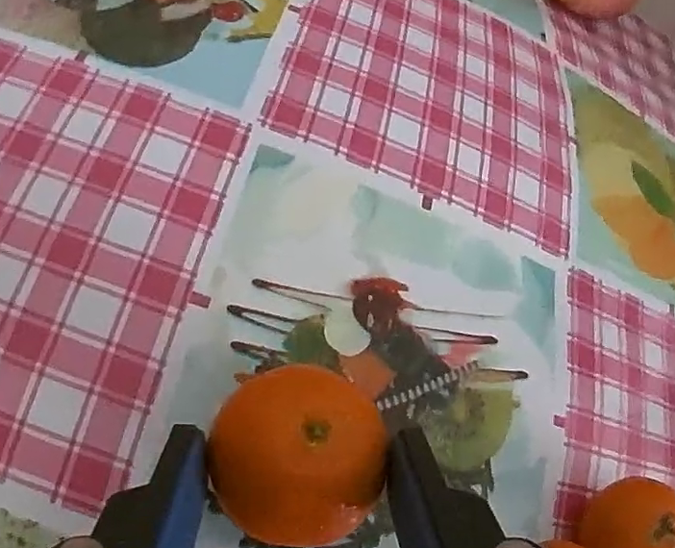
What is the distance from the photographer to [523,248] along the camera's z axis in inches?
8.02

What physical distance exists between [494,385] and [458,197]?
66 millimetres

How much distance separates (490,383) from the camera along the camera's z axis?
0.176m

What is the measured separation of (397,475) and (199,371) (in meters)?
0.059

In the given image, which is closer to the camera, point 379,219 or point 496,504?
point 496,504

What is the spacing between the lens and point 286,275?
0.543 ft

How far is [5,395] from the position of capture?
0.123 m

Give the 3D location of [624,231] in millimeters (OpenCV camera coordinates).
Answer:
(123, -18, 231)

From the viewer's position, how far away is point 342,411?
12.0 cm

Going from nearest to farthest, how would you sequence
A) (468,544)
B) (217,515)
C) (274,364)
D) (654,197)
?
(468,544) < (217,515) < (274,364) < (654,197)

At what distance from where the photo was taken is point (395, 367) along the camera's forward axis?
0.166 m

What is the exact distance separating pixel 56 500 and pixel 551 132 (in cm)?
22.7

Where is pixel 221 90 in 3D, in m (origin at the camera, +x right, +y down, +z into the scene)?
(-0.037, -0.060, 0.184)

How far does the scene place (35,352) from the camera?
5.12 inches

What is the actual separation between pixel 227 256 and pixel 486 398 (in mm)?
87

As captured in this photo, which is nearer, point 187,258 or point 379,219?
point 187,258

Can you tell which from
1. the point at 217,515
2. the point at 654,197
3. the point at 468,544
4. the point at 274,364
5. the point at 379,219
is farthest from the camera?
the point at 654,197

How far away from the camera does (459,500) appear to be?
0.312 ft

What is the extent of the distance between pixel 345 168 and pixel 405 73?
2.27 inches

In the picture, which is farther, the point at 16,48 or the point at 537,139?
the point at 537,139

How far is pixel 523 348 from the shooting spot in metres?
0.186

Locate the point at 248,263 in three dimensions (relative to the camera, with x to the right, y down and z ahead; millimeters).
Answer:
(-25, -3, 162)

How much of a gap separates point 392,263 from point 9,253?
0.364 ft
